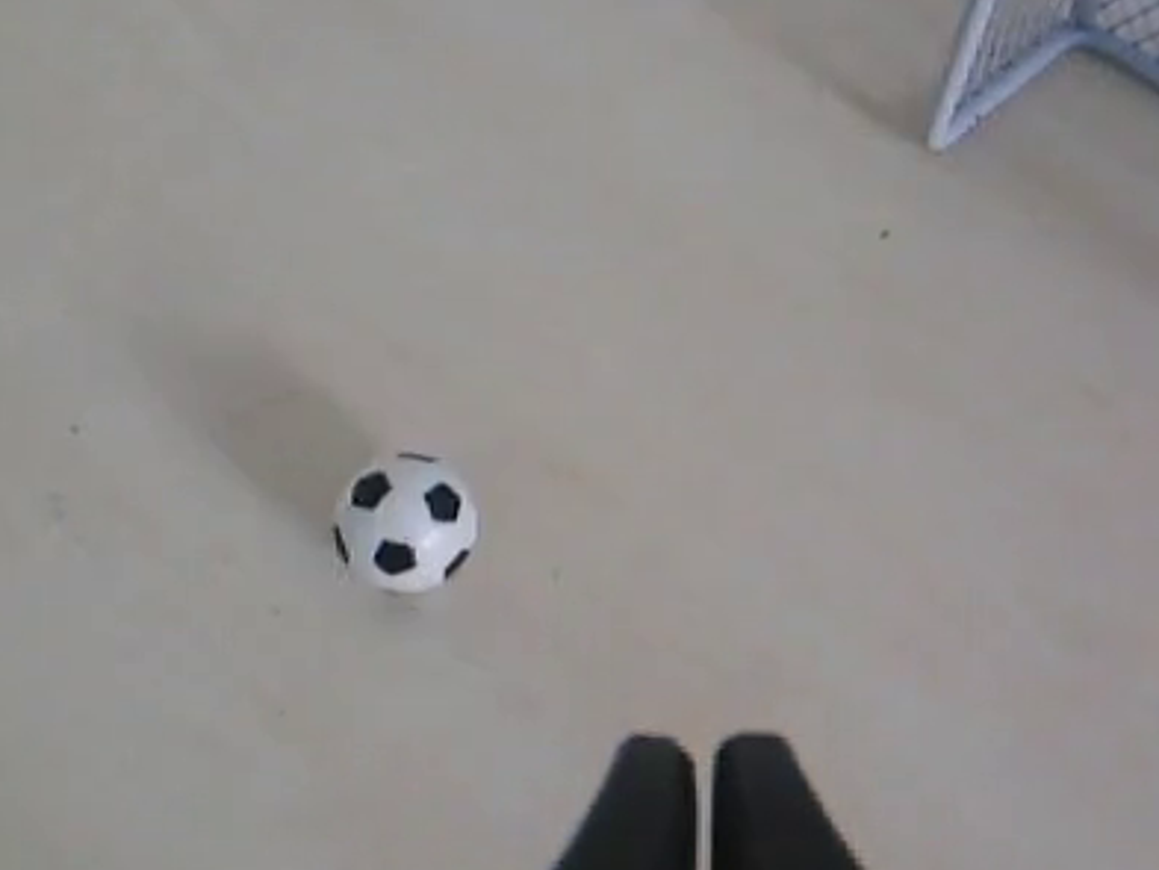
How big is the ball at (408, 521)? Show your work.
Physical size ≈ 3.4 cm
Endpoints: (377, 584), (439, 460)
Size in pixels = sqrt((439 - 377)^2 + (584 - 460)^2) = 139 px
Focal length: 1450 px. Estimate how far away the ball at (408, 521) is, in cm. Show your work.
Depth = focal length * physical size / size in pixels = 1450 * 3.4 / 139 = 35.5 cm
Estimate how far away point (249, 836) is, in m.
0.340
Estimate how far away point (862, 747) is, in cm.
36.8
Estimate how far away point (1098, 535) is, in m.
0.411
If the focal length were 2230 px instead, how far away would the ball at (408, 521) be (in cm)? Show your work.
Depth = focal length * physical size / size in pixels = 2230 * 3.4 / 139 = 54.5 cm
